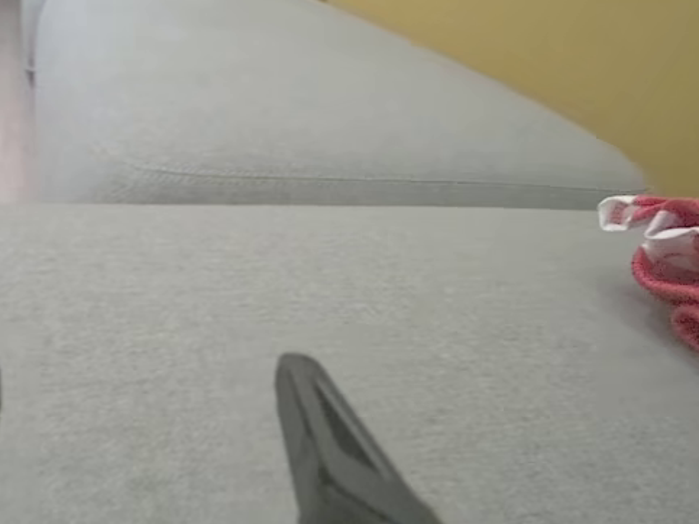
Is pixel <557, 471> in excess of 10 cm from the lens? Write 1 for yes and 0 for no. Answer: 1
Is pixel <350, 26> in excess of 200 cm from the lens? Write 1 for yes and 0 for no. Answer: 0
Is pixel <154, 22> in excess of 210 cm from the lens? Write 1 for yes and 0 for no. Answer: 0
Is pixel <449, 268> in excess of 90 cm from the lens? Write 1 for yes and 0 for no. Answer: 0
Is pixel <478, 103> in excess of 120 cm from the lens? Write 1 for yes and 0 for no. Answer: 0
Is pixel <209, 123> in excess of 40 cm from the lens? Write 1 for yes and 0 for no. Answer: 1
